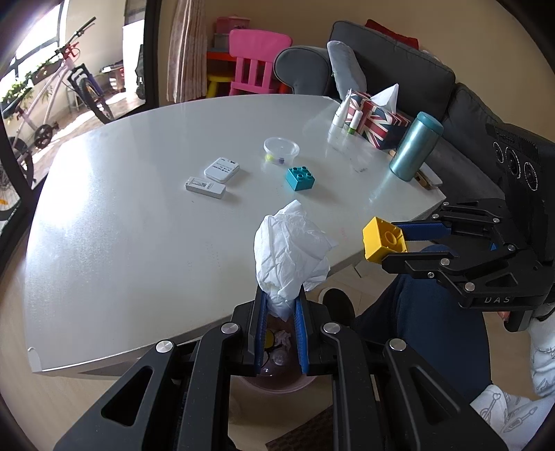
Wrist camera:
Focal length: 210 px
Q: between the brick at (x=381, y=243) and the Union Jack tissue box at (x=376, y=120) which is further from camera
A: The Union Jack tissue box
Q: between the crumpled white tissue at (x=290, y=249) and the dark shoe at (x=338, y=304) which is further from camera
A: The dark shoe
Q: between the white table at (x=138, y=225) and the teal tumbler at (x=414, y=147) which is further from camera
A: The teal tumbler
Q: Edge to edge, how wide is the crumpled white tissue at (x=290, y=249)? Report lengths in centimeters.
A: 4.5 centimeters
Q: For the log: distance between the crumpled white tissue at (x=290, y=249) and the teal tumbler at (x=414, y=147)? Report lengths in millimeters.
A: 412 millimeters
